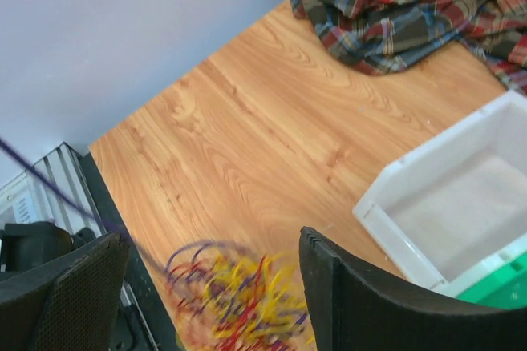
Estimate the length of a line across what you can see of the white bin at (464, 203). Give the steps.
Physical size ≈ 12.4 cm
Edges: (439, 134), (516, 256)
Size in pixels = √((516 − 439)² + (256 − 134)²) = 144 px
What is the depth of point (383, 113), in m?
0.448
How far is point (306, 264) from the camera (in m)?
0.133
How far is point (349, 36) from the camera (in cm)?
48.8
